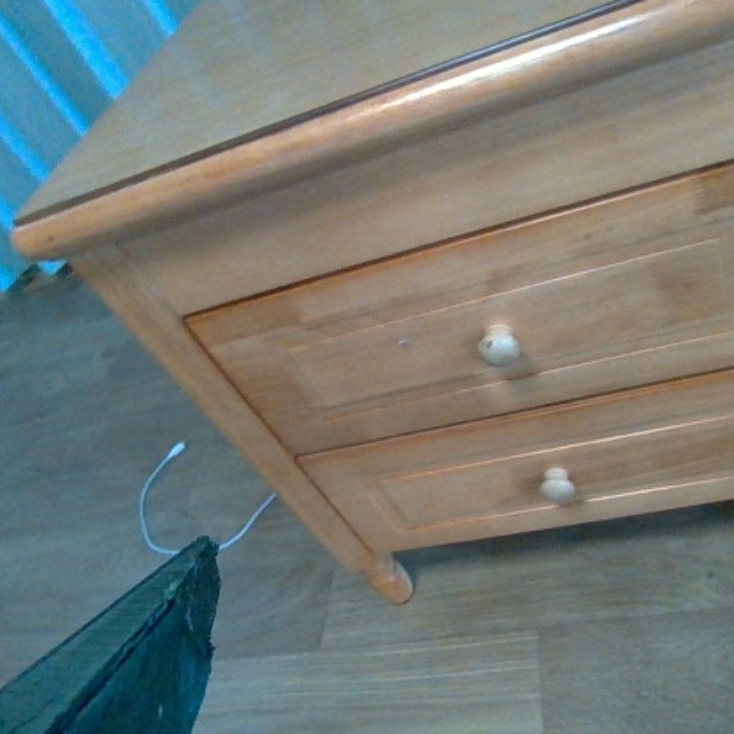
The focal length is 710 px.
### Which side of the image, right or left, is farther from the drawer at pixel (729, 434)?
left

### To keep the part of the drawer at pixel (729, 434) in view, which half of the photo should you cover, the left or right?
left

